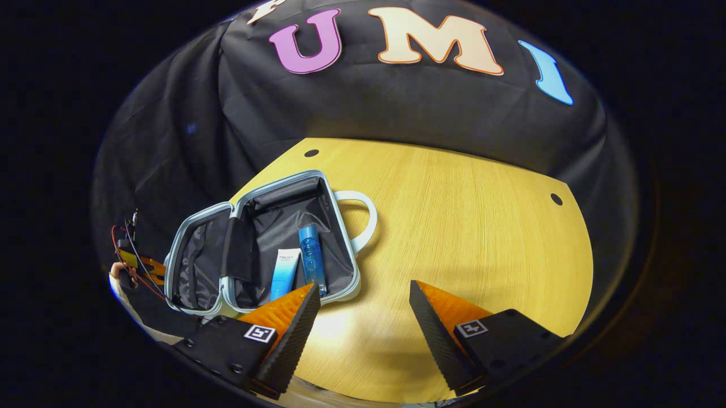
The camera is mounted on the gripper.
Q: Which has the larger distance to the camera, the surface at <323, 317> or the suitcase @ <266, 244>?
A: The suitcase @ <266, 244>.
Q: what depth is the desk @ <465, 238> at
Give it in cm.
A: 31.7 cm.
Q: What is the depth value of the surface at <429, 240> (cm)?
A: 32.8 cm.
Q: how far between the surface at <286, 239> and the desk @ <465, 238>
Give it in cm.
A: 36.0 cm.
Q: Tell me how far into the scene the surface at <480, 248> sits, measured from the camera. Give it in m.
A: 0.294 m.
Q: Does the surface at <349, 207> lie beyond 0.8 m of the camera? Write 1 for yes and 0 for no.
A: 0
